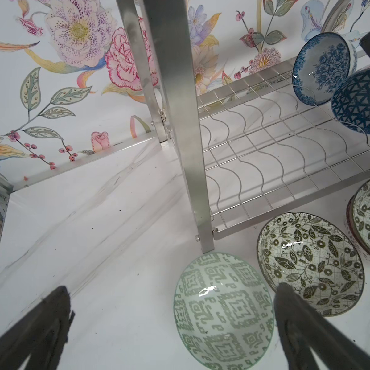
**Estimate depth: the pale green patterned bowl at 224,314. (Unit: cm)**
29.7

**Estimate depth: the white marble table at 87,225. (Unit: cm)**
41.0

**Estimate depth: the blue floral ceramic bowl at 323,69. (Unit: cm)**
43.7

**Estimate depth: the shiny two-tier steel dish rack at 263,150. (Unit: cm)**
39.4

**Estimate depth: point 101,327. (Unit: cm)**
31.5

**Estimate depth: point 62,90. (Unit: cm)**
41.0

